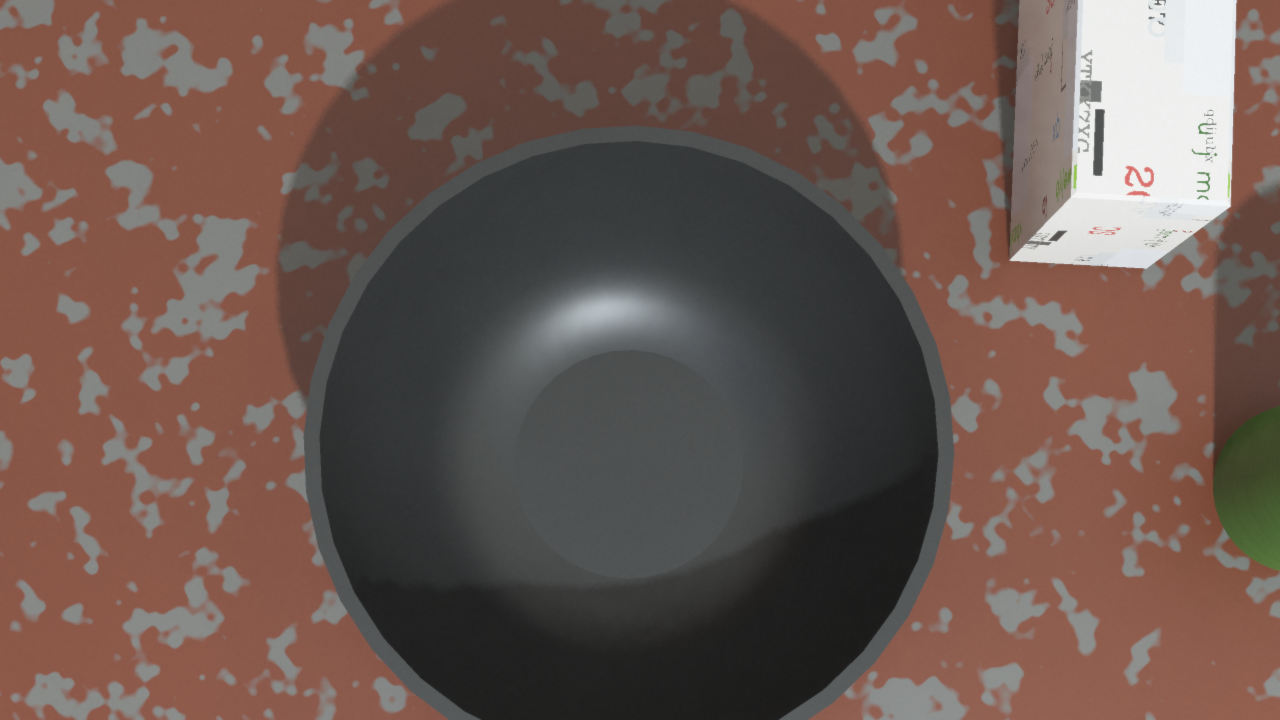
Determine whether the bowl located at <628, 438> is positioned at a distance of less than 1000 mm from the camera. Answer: yes
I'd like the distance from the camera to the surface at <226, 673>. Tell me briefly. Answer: Estimated at 506 mm.
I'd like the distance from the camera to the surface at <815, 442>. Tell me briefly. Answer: It's about 502 mm away.
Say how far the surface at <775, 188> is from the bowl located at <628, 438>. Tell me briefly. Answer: I get 68 mm.
